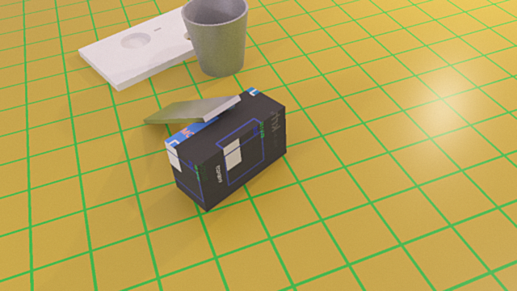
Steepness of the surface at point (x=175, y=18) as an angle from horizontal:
0°
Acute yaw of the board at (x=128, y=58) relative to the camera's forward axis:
54°
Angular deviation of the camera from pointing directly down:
46°
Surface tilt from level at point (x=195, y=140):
0°
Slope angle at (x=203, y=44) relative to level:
81°
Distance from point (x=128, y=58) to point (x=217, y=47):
15 centimeters
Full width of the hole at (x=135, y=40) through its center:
4 centimeters
